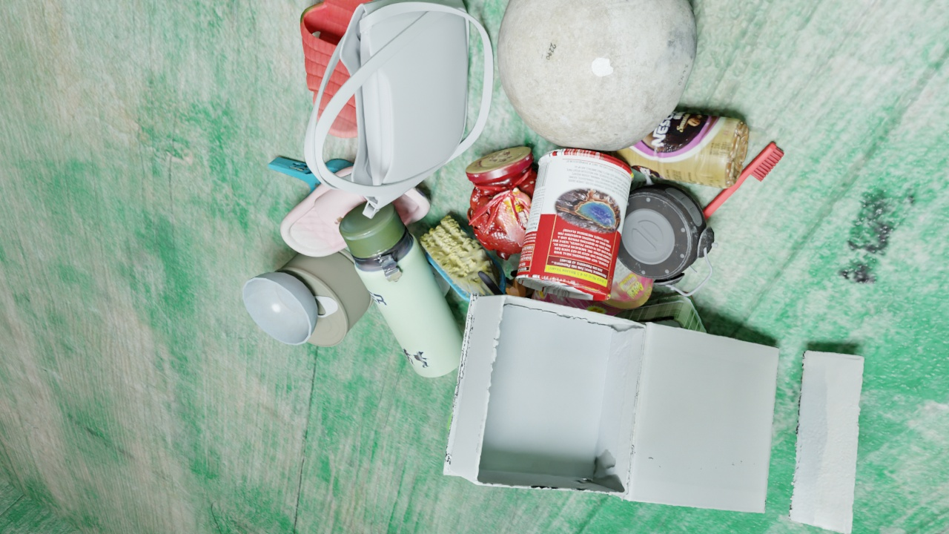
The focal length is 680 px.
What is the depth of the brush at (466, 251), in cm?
75.2
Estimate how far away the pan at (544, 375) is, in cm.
73.8
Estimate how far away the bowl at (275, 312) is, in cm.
87.6
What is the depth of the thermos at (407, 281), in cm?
78.9
